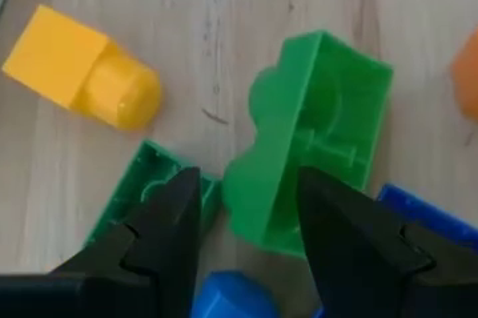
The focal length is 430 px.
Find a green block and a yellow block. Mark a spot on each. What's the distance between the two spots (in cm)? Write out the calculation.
Green block: pixel (318, 93), depth ≈ 13.6 cm
Yellow block: pixel (67, 61), depth ≈ 16.8 cm
Gap in the image plane ≈ 9.1 cm
Depth gap = 16.8 - 13.6 = 3.2 cm
Straight-line distance = √(gap in the image plane² + depth gap²) = √(9.1² + 3.2²) = 9.6 cm
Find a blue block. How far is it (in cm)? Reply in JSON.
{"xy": [393, 193], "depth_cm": 13.0}
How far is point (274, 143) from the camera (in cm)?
13.3
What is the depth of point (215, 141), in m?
0.174
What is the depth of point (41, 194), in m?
0.190
